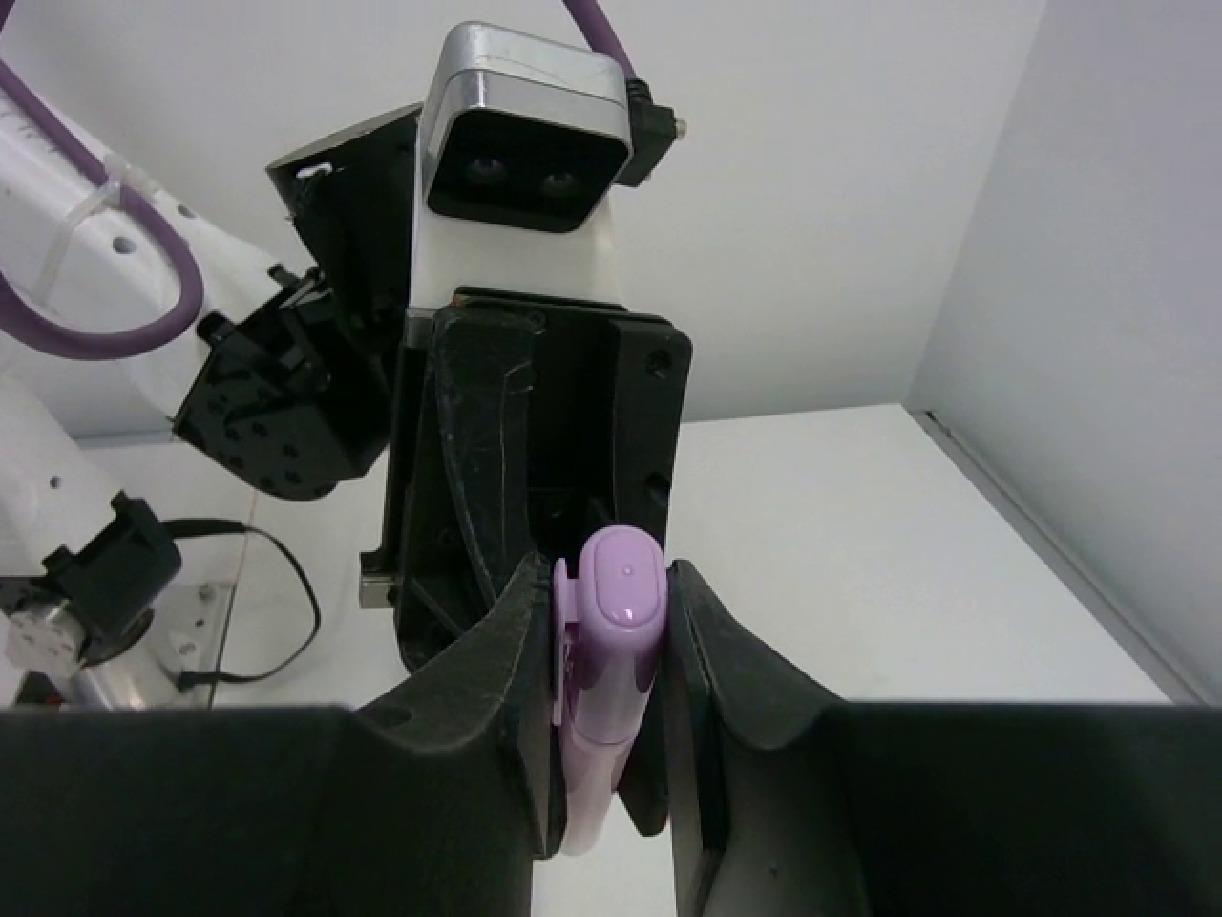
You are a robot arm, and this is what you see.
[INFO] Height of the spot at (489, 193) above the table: 39.5 cm
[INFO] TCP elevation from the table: 34.5 cm
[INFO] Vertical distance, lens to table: 45.7 cm
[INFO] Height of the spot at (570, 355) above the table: 36.0 cm
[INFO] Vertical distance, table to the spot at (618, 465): 34.4 cm
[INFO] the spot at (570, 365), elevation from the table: 35.8 cm
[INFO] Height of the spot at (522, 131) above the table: 41.2 cm
